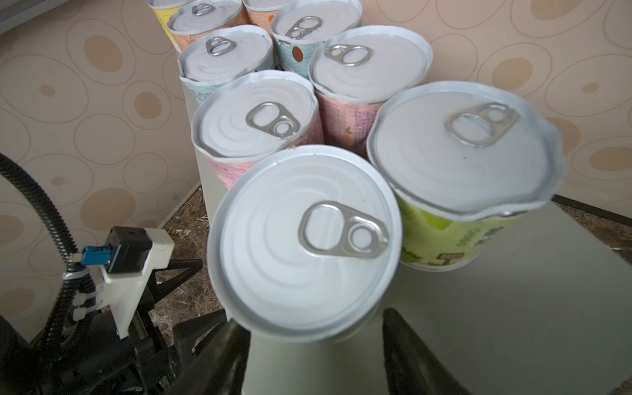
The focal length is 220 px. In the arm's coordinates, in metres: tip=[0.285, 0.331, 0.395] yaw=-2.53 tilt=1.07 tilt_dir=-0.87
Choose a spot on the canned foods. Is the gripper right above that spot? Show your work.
Canned foods: at (441, 235)
Where the gripper would land: (313, 321)
Error right in the picture ~ 0.054 m
Error up in the picture ~ 0.025 m
Picture right, in the arm's axes = (cos(yaw), sin(yaw)) = (cos(-2.53), sin(-2.53)) = (-0.819, -0.574)
Picture up, in the arm's axes = (-sin(yaw), cos(yaw)) = (0.574, -0.819)
Move = error right * picture right + error up * picture up = 0.054 * (-0.819, -0.574) + 0.025 * (0.574, -0.819) = (-0.030, -0.051) m
Target = tip + move = (0.285, 0.331) + (-0.030, -0.051) = (0.255, 0.280) m
Distance to move = sqrt((-0.030)**2 + (-0.051)**2) = 0.059 m
Lined up (within 0.02 m)? 0.059 >= 0.02, so no
